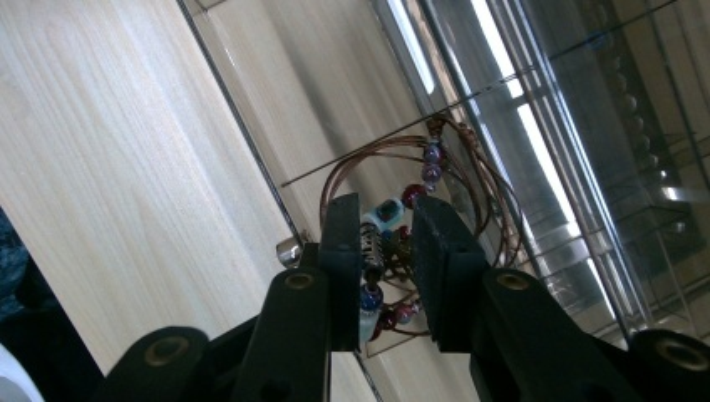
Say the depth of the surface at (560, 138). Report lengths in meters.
0.219m.
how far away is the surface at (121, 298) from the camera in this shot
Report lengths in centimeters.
20.9cm.
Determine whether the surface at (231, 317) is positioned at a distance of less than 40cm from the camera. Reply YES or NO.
YES.
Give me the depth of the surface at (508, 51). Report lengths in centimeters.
21.2cm.
